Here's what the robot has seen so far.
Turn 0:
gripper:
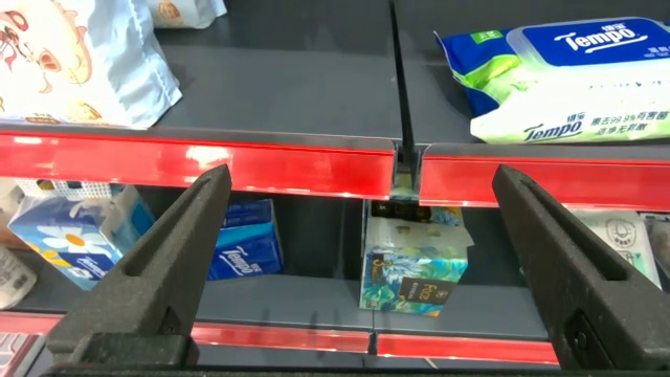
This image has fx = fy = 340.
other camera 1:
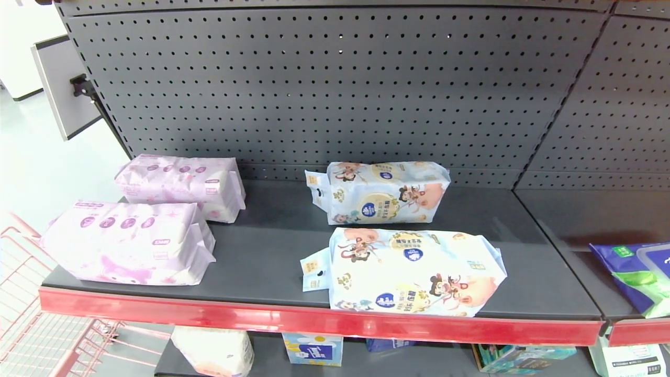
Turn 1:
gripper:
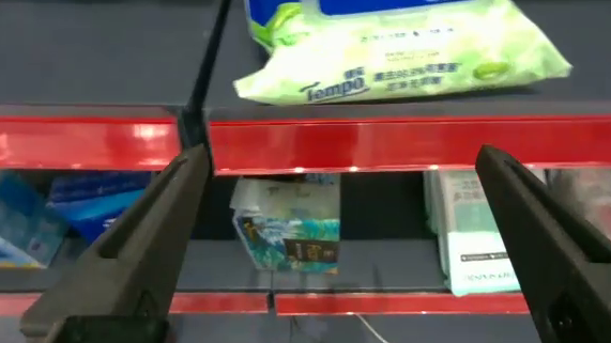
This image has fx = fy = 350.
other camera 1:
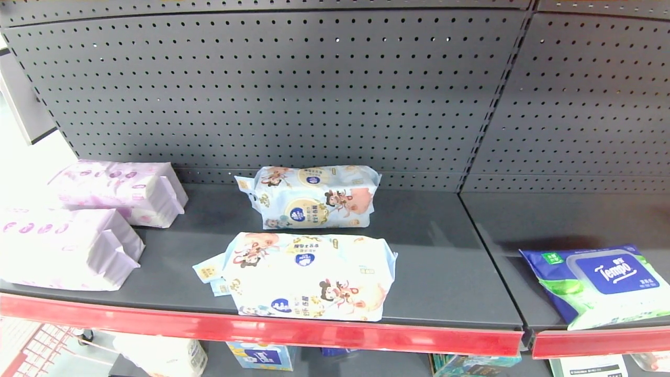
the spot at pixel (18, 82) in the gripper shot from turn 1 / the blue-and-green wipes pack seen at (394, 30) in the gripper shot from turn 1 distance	25.8 cm.
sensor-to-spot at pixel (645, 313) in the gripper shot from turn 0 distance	6.9 cm.
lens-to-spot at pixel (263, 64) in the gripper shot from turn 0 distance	32.7 cm.
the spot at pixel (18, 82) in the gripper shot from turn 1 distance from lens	25.3 cm.
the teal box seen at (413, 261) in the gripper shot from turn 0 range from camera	45.3 cm.
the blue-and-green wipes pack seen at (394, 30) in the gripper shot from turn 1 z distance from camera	19.9 cm.
